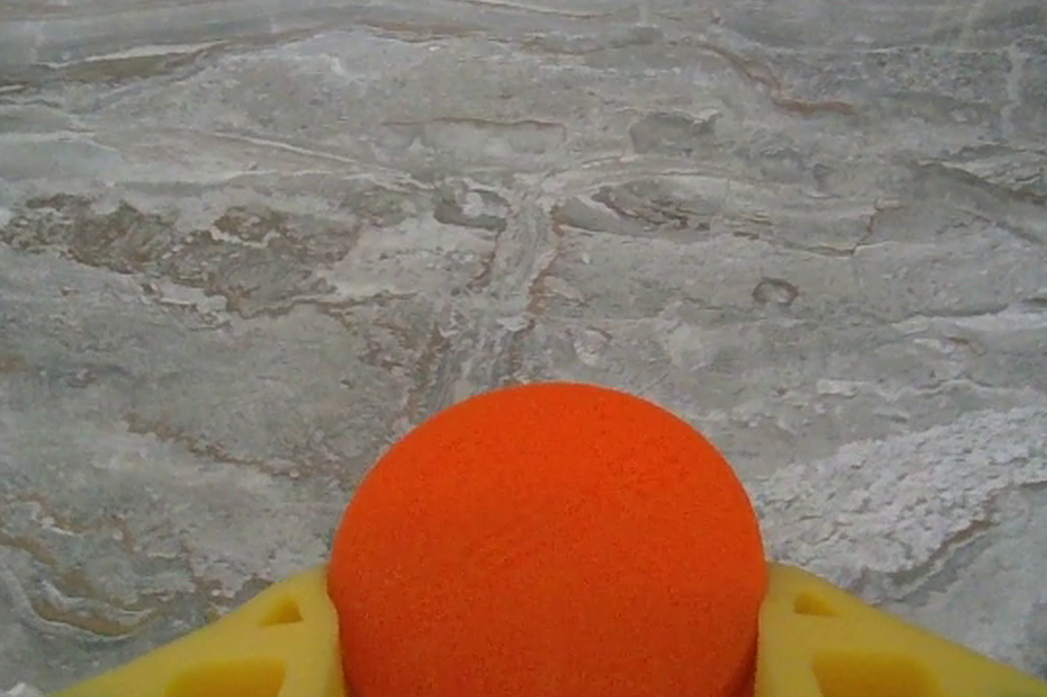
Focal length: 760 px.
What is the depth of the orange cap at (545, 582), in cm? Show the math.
Physical size: about 4.7 cm
Opposite edges: (341, 623), (760, 541)
Size in pixels = sqrt((760 - 341)^2 + (623 - 541)^2) = 427 px
Depth = focal length * physical size / size in pixels = 760 * 4.7 / 427 = 8.4 cm
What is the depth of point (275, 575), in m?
0.20
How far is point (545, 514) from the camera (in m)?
0.09
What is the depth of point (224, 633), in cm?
7.9
